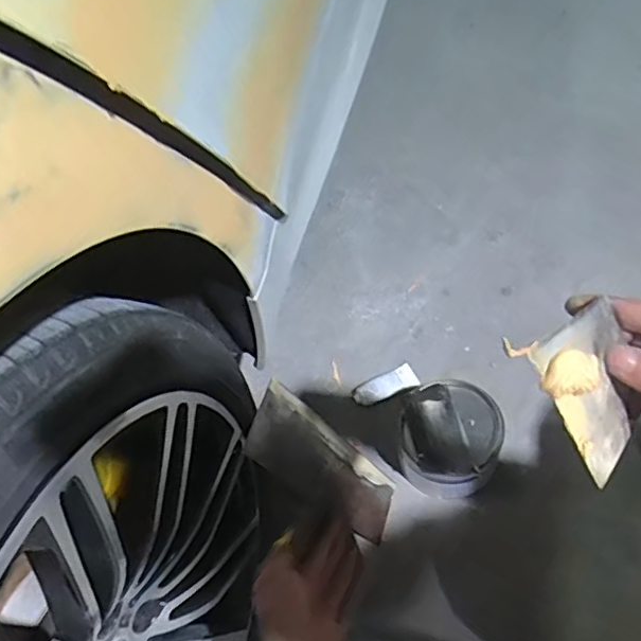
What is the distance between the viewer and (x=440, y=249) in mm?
1116

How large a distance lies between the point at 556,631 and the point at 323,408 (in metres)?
0.453

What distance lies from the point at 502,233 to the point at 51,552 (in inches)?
37.37

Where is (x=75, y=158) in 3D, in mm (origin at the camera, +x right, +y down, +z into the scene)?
(-131, -86, 333)

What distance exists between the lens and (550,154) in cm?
116.3

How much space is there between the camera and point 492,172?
1190 mm

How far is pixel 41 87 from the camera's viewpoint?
31.0cm

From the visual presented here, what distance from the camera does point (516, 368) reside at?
967 mm

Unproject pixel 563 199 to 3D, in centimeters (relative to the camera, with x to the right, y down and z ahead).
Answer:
(47.0, -23.1, 117.6)

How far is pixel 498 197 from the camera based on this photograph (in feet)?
3.916

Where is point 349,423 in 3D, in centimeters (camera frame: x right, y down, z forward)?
(4.7, 16.7, 95.1)

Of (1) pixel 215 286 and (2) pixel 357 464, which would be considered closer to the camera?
(1) pixel 215 286

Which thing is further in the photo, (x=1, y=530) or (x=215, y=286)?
(x=215, y=286)

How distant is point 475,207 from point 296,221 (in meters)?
0.459

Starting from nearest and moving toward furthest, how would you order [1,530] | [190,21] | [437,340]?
[1,530] < [190,21] < [437,340]

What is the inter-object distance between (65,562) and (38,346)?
14.3 cm

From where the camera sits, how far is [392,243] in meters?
1.147

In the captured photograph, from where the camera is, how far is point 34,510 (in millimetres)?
356

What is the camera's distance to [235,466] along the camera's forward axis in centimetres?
65.9

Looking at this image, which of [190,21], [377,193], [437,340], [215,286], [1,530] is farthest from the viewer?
[377,193]

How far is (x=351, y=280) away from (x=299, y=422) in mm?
433

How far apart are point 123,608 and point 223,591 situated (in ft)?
0.478
